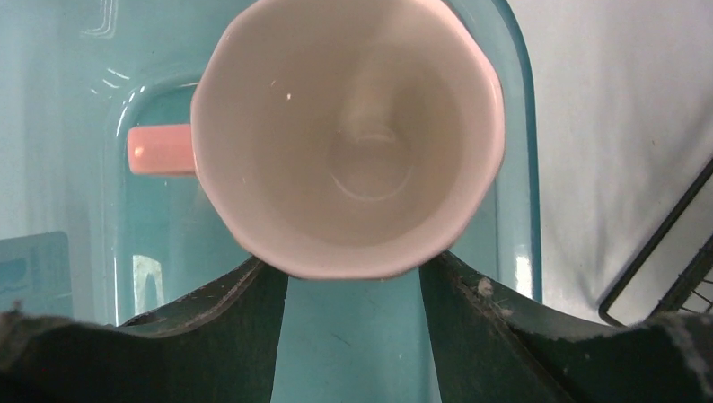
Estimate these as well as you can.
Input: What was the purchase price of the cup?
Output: The photo cannot show that.
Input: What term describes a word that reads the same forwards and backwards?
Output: Such a word is called a palindrome.
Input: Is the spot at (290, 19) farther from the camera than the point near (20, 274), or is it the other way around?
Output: the point near (20, 274)
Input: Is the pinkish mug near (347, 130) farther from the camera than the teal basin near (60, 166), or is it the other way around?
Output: the teal basin
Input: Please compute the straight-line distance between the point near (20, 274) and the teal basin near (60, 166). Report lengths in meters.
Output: 0.08 meters
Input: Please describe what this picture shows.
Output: A pale pink cup with a pink handle is seen from above, between two dark gripper fingers, over a glossy teal tray-like container on a whitish surface.
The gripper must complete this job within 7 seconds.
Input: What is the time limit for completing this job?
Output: 7 seconds.
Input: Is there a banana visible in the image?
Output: No, there is not.
